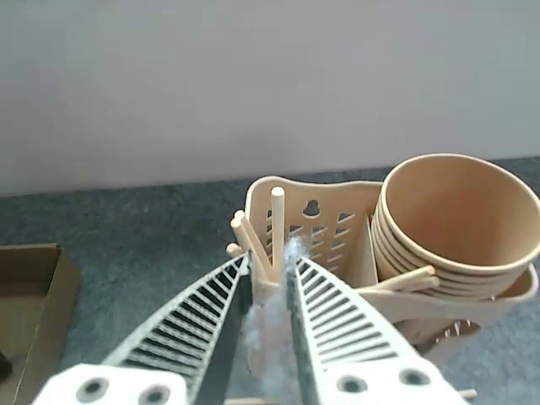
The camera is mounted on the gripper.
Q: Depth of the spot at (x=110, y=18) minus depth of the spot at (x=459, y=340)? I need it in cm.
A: The gap is 8.4cm.
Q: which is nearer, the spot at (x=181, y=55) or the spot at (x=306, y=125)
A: Going with the spot at (x=181, y=55).
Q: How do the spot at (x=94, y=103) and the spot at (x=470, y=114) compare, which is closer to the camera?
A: the spot at (x=94, y=103)
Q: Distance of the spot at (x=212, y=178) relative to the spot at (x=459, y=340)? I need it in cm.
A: That's roughly 31.2cm.
